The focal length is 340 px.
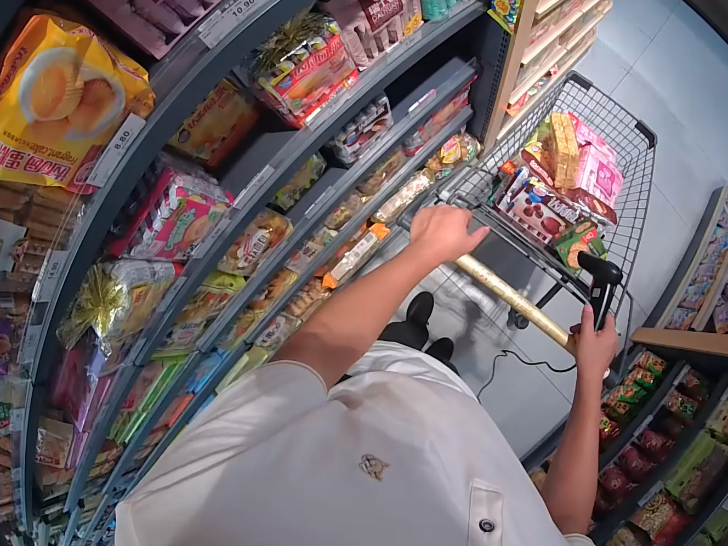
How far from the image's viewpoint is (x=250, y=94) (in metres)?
0.552

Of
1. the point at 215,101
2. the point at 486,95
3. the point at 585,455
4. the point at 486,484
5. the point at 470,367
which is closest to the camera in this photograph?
the point at 486,484

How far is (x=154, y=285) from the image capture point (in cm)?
52.2

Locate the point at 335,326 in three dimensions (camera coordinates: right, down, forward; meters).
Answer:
(-0.033, 0.063, 0.390)

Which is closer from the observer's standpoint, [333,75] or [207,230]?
[333,75]

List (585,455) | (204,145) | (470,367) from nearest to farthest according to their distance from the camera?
(585,455) < (204,145) < (470,367)

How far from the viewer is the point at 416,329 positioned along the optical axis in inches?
51.84

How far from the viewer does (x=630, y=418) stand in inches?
37.96

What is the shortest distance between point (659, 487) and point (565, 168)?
3.223 ft

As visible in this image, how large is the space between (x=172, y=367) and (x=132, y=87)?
0.826 m

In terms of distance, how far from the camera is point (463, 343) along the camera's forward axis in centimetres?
139.1

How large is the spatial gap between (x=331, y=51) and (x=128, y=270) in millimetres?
479

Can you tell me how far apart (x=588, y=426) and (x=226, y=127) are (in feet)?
2.648

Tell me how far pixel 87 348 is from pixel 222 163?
0.491m

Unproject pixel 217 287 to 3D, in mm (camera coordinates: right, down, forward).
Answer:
(-358, 33, 771)

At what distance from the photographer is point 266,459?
19.4 centimetres

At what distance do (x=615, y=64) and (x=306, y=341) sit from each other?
2.103m

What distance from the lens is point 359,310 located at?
1.368ft

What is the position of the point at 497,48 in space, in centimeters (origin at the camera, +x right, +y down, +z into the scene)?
(35.0, -60.8, 70.7)

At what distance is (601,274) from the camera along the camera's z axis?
468mm

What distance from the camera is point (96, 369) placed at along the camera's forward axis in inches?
19.92

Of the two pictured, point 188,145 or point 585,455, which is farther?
point 188,145

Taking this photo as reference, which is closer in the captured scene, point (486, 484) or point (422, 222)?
point (486, 484)
